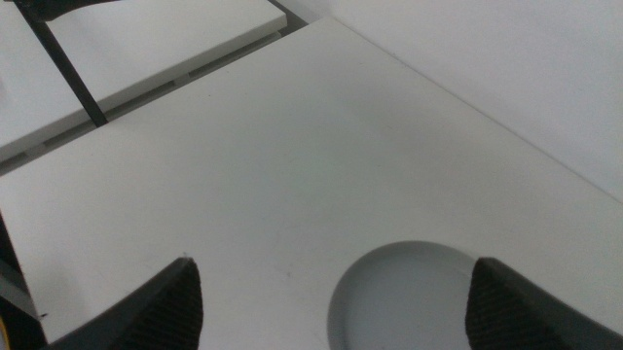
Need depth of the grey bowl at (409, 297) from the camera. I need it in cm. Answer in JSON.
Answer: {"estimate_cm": 46.2}
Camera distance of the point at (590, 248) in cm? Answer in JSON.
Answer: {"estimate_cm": 48.3}
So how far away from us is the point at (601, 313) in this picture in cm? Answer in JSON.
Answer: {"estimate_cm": 43.7}
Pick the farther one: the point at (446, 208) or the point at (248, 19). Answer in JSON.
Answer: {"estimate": "point at (248, 19)"}
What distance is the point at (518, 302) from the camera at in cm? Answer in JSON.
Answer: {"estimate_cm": 9.3}
